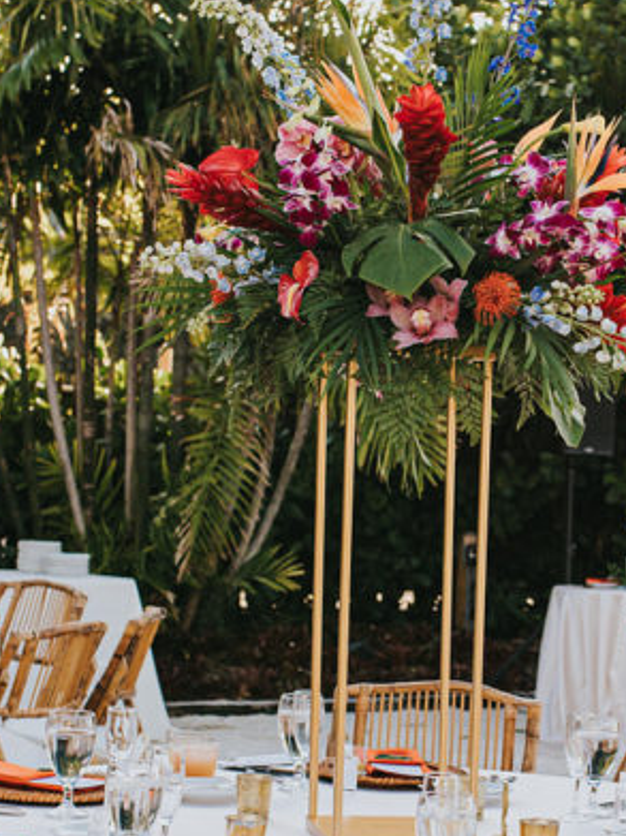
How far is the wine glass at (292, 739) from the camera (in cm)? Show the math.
Edges: (308, 689), (304, 792)
True size ≈ 18.7 cm
Size in pixels = √((308 - 304)² + (792 - 689)²) = 103 px
Focal length ≈ 1960 px
Depth = focal length · true size / size in pixels = 1960 · 18.7 / 103 = 355.8 cm
